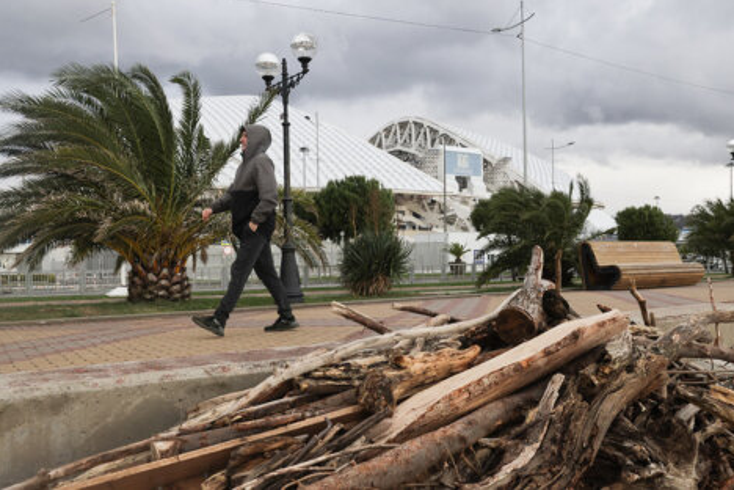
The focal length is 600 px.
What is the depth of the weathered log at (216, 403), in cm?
225.2
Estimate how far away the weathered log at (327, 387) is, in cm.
207.8
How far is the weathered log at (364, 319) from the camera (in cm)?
288.1
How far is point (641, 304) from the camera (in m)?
3.071
